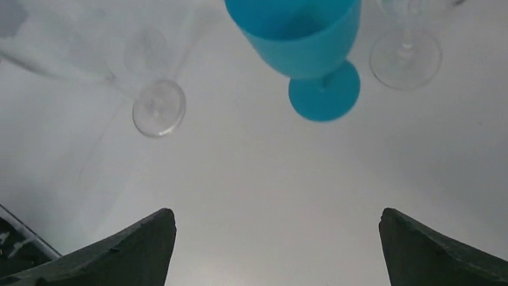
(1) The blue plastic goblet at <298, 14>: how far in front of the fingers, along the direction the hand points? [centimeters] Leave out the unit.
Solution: 16.3
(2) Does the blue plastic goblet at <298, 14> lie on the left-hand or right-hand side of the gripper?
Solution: right
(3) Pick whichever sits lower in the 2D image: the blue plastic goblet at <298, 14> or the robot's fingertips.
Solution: the robot's fingertips
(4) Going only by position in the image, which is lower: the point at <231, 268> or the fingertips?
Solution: the point at <231, 268>
